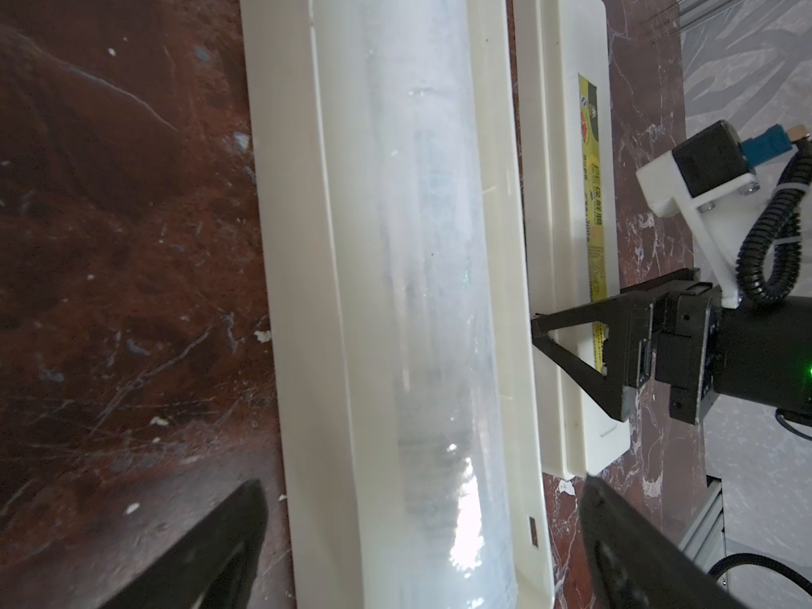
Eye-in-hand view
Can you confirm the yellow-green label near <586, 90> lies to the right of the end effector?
Yes
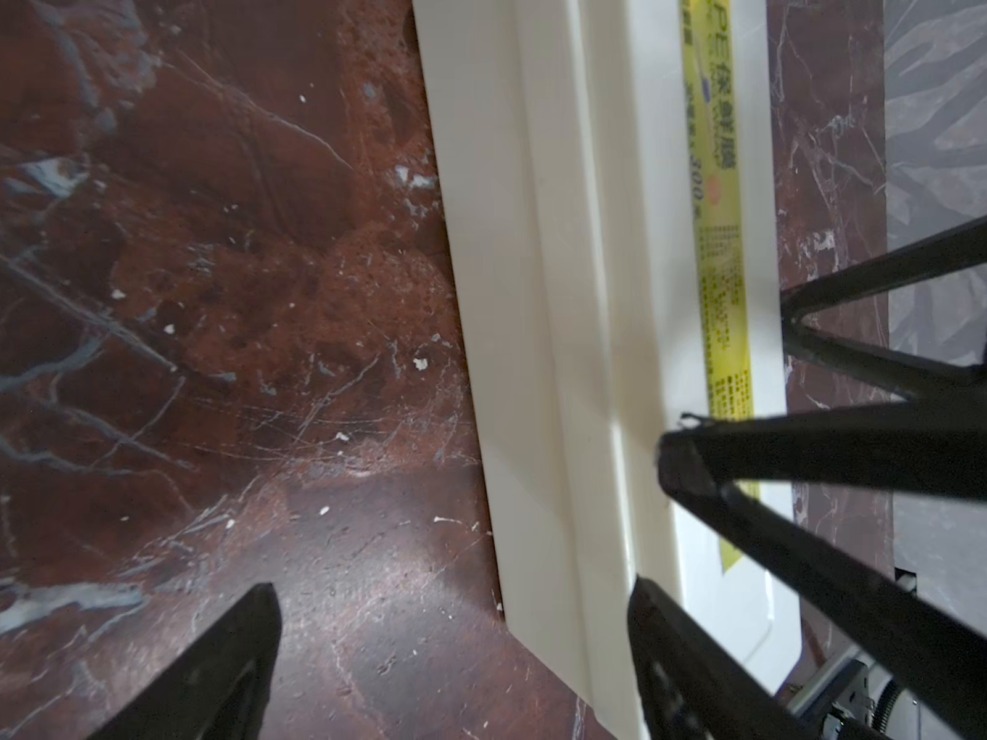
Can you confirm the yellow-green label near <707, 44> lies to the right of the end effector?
Yes
